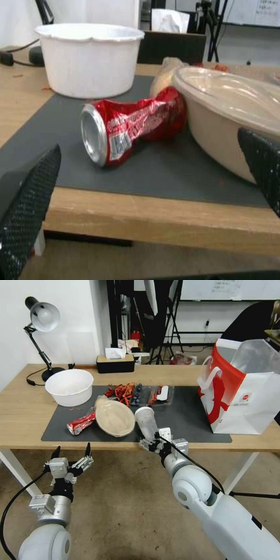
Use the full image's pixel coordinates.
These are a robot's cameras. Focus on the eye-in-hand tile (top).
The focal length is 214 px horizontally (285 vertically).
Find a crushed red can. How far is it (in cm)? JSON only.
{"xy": [130, 124], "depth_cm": 25.0}
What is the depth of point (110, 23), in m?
0.740
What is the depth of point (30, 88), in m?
0.462
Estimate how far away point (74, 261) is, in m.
1.054
